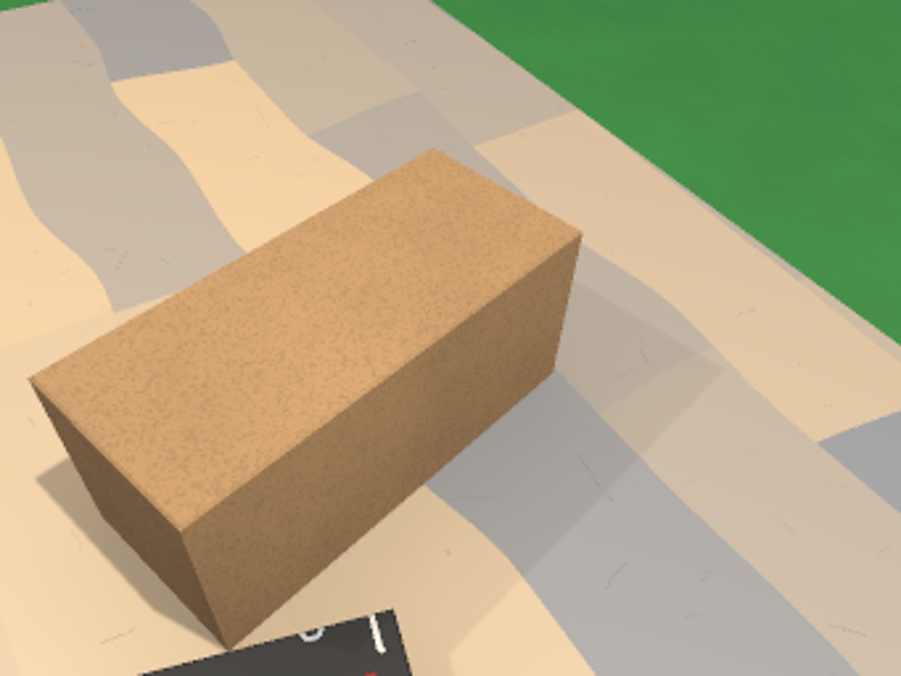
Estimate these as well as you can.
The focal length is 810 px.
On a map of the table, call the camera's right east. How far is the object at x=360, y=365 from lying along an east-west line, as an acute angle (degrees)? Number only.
47
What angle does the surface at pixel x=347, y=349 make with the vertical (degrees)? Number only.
90
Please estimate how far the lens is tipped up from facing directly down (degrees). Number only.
45
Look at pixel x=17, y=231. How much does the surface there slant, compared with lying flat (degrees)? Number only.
0
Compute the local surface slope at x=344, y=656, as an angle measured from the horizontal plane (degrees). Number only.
0
